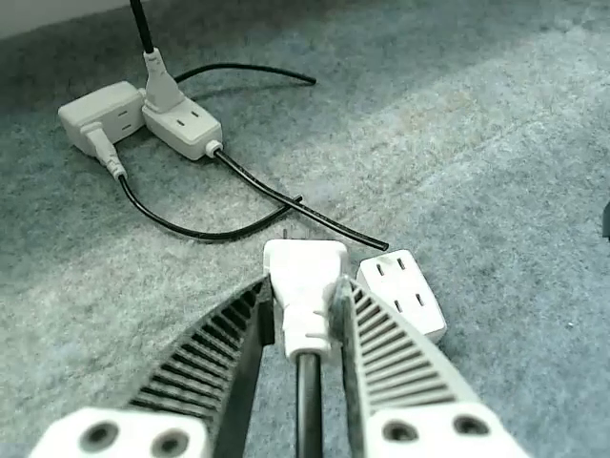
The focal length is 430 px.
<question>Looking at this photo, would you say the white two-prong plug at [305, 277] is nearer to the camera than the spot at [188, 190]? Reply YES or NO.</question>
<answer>YES</answer>
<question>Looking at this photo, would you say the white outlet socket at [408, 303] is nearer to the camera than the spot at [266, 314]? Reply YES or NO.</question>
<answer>NO</answer>
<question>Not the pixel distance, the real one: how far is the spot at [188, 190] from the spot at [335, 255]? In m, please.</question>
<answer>They're about 0.160 metres apart.</answer>
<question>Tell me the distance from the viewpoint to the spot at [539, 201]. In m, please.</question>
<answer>The camera is 0.286 metres from the spot at [539, 201].</answer>
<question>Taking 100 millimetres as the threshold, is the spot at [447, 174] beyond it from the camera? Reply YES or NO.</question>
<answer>YES</answer>
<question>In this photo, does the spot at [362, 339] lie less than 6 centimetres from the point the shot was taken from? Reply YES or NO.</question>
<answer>NO</answer>
